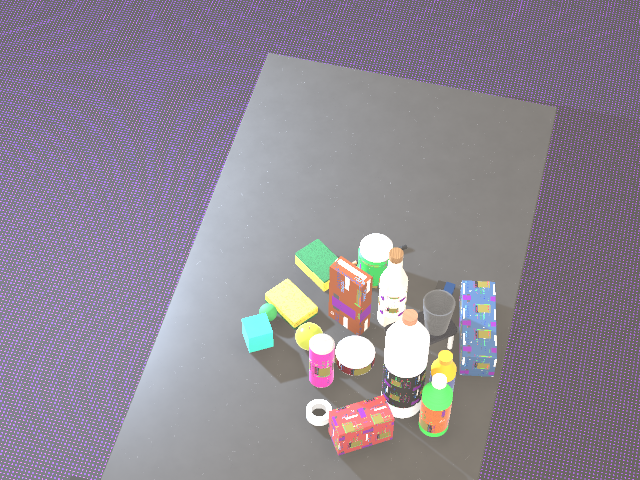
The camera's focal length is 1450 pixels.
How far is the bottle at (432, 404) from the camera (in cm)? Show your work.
Real span: about 6.1 cm
Endpoints: (421, 403), (450, 406)
Span in pixels = sqrt((450 - 421)^2 + (406 - 403)^2) = 29 px
Depth = focal length * real span / span in pixels = 1450 * 6.1 / 29 = 305.0 cm
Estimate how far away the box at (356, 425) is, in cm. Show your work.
Real span: about 13.3 cm
Endpoints: (330, 434), (392, 415)
Span in pixels = sqrt((392 - 330)^2 + (434 - 415)^2) = 65 px
Depth = focal length * real span / span in pixels = 1450 * 13.3 / 65 = 296.7 cm
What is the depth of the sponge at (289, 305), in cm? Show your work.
Real span: about 7.3 cm
Endpoints: (280, 315), (302, 292)
Span in pixels = sqrt((302 - 280)^2 + (315 - 292)^2) = 32 px
Depth = focal length * real span / span in pixels = 1450 * 7.3 / 32 = 330.8 cm
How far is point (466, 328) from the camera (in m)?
3.087
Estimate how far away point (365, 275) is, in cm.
303.7
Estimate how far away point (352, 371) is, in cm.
308.0
